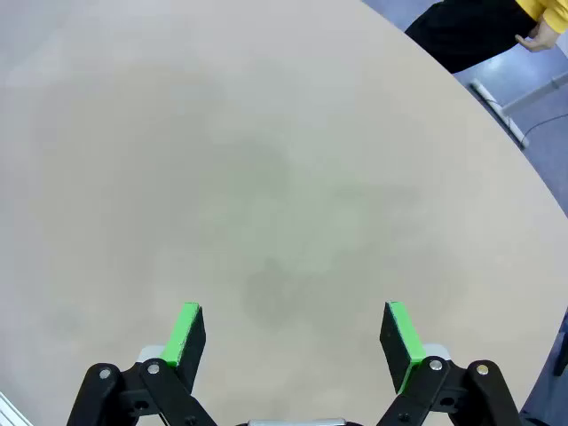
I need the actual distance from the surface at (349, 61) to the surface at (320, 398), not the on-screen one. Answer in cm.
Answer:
Straight line: 32.4 centimetres.
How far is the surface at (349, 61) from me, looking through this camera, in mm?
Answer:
300 millimetres, roughly.
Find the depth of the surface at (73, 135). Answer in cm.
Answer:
24.4 centimetres, roughly.
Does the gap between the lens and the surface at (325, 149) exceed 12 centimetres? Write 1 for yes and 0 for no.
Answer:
1
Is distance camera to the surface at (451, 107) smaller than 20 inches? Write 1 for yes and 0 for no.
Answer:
1
